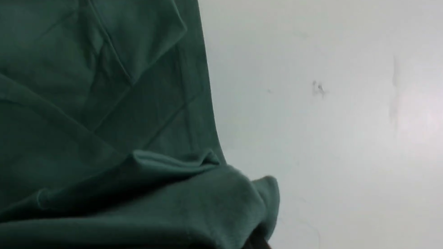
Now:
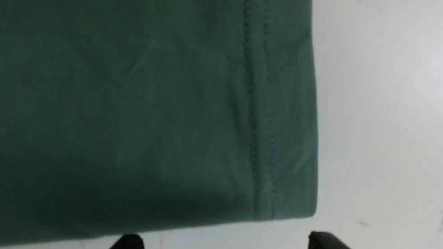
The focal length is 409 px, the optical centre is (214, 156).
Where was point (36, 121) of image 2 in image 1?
[97, 43]
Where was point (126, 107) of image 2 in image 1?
[142, 35]
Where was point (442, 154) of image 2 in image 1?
[312, 57]
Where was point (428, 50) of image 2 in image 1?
[292, 5]
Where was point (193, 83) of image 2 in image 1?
[176, 23]
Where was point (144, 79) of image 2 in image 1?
[151, 22]
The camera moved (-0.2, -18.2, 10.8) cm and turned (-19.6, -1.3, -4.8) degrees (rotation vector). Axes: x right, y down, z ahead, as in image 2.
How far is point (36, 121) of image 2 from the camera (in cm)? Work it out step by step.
Same point in image 1: (97, 43)
Lens distortion: small
With the camera's turn undone = (97, 43) rotated by (19.6, 1.3, 4.8) degrees = (105, -141)
Disparity in y = -141 - 121 = -262 px
Pixels from centre = -141 - 156 = -297 px
Depth = (focal length * move down - pixels from centre * move ahead) / disparity = (409 * (-18.2) - (-297) * 10.8) / (-262) = (-7443.8 - (-3207.6)) / (-262) = -4236.2 / (-262) = 16.2 cm
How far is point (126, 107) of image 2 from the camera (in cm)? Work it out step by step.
Same point in image 1: (142, 35)
Lens distortion: small
With the camera's turn undone = (142, 35) rotated by (19.6, 1.3, 4.8) degrees = (158, -148)
Disparity in y = -148 - 107 = -255 px
Pixels from centre = -148 - 156 = -304 px
Depth = (focal length * move down - pixels from centre * move ahead) / disparity = (409 * (-18.2) - (-304) * 10.8) / (-255) = (-7443.8 - (-3283.2)) / (-255) = -4160.6 / (-255) = 16.3 cm
